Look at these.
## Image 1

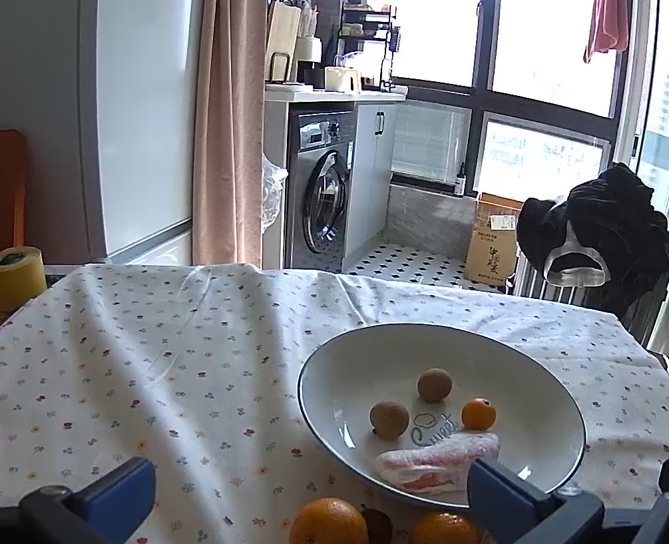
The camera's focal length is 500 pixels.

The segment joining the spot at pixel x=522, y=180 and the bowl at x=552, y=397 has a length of 2668 millimetres.
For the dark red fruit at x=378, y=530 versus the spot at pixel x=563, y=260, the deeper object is the spot at pixel x=563, y=260.
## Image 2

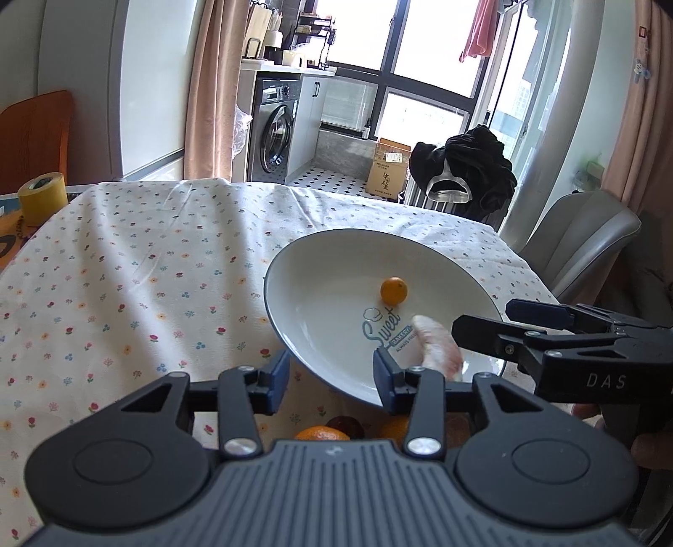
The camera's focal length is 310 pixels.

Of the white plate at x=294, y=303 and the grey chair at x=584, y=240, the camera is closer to the white plate.
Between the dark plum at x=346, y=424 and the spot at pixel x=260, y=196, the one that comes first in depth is the dark plum at x=346, y=424.
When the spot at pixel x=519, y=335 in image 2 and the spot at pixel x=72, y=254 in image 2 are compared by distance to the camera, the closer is the spot at pixel x=519, y=335 in image 2.
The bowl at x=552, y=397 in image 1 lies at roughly 348 millimetres from the camera.
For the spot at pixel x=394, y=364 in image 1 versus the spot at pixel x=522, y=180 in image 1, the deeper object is the spot at pixel x=522, y=180 in image 1.
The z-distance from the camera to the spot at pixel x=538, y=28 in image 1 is 2357 millimetres.
